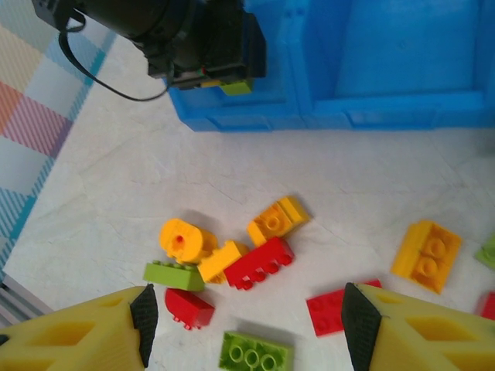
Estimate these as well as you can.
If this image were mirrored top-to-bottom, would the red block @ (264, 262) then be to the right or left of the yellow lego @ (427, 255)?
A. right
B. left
B
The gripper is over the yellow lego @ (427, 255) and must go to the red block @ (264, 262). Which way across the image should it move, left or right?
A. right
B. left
B
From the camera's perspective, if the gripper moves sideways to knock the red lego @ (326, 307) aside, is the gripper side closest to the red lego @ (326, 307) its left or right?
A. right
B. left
A
